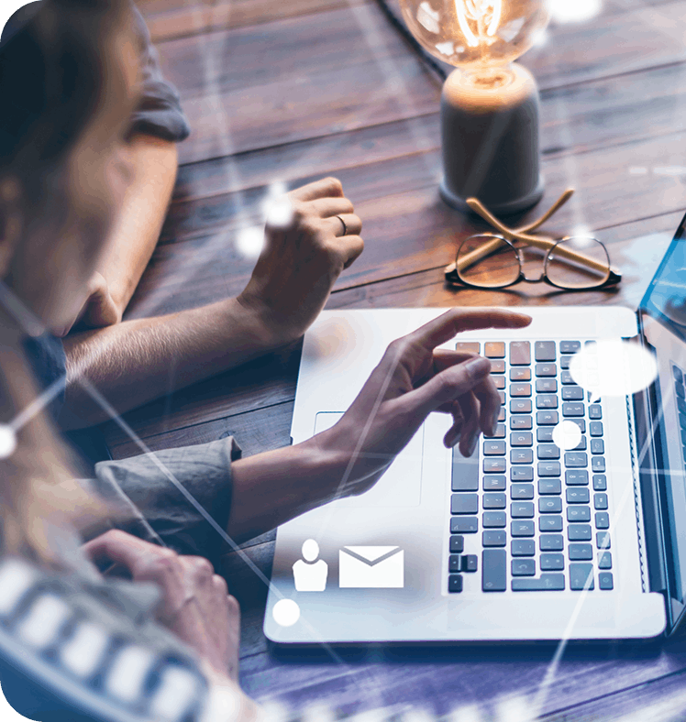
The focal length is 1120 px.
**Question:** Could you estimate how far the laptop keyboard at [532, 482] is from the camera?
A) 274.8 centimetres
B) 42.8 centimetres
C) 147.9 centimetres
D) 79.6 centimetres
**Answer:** D) 79.6 centimetres

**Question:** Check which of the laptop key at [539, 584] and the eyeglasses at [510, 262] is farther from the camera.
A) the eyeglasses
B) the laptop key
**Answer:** A) the eyeglasses

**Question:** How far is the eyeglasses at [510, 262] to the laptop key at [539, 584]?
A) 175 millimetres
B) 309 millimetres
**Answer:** B) 309 millimetres

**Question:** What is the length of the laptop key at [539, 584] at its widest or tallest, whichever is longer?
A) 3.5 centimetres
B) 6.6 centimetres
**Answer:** A) 3.5 centimetres

